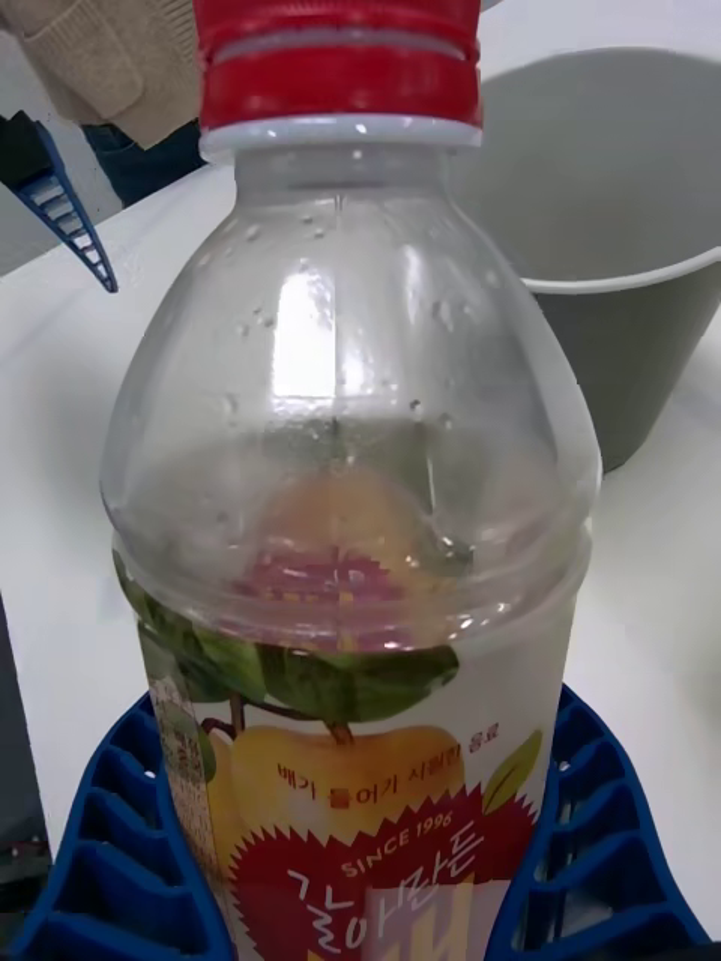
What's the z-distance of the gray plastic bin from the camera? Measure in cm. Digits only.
40.2
